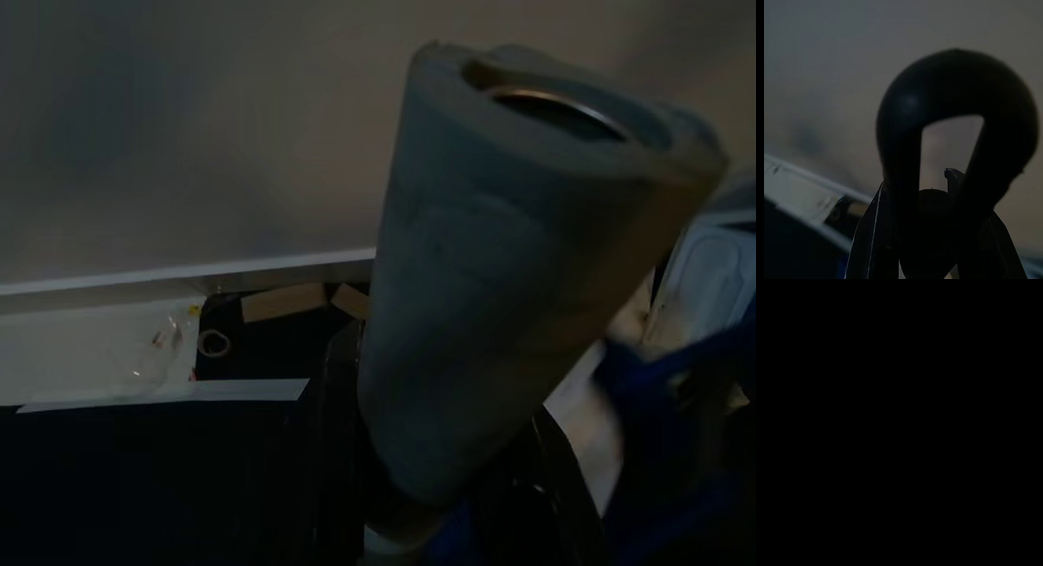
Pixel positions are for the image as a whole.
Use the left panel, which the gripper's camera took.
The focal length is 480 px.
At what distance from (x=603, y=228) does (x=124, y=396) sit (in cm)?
70.6

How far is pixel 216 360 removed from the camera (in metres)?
0.636

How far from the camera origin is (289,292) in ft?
2.139

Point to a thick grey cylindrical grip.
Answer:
(508, 261)

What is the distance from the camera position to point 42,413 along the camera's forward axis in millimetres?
637

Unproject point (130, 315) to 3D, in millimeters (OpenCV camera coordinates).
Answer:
(-352, 44, 666)

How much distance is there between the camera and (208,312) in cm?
65.7

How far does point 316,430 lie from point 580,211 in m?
0.043

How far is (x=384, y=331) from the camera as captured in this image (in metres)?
0.057

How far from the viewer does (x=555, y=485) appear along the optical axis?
0.062m

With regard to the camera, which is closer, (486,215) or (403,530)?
(486,215)

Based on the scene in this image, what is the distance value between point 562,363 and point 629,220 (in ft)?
0.059

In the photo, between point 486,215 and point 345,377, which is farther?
point 345,377

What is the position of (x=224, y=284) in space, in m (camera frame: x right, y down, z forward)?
(-0.213, 0.001, 0.643)

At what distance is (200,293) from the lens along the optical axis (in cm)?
66.0

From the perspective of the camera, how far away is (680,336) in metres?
0.577

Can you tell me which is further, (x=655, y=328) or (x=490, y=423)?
(x=655, y=328)

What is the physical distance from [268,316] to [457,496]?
0.601m
